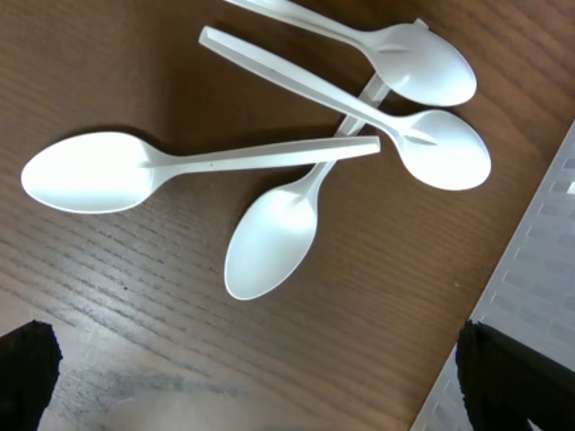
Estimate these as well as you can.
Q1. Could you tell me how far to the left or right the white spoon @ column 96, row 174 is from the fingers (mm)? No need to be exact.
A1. left by 72mm

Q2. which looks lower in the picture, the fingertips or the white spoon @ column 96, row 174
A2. the fingertips

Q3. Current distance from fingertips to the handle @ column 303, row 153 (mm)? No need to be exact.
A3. roughly 127mm

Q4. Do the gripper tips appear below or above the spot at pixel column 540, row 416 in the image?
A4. above

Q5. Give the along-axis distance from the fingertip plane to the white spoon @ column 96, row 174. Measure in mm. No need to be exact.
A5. roughly 110mm

